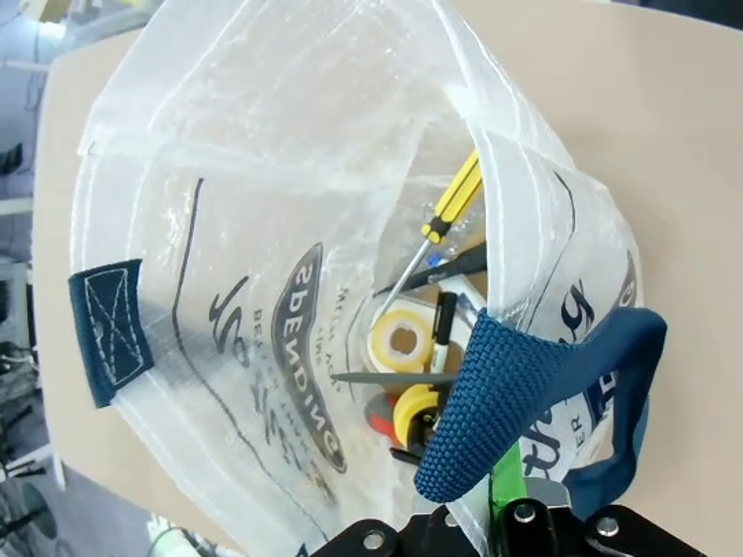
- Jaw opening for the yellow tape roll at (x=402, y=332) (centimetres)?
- approximately 4.8 cm
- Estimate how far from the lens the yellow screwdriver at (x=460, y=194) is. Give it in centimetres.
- approximately 34.3 cm
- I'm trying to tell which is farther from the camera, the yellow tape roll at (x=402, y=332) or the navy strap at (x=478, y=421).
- the yellow tape roll
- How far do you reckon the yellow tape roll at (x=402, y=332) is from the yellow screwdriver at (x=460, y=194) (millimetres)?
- approximately 116 mm
